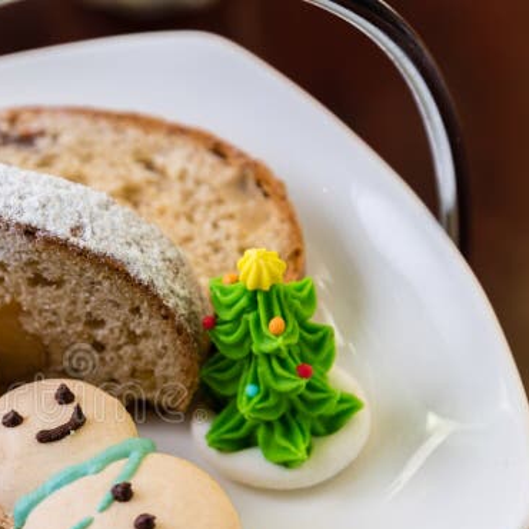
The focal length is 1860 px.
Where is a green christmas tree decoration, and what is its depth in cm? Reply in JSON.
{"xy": [272, 363], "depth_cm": 34.2}
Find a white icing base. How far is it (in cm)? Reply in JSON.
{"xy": [299, 475], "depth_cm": 34.0}
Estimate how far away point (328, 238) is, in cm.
37.9
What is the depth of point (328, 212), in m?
0.38
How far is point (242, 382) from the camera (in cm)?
34.5
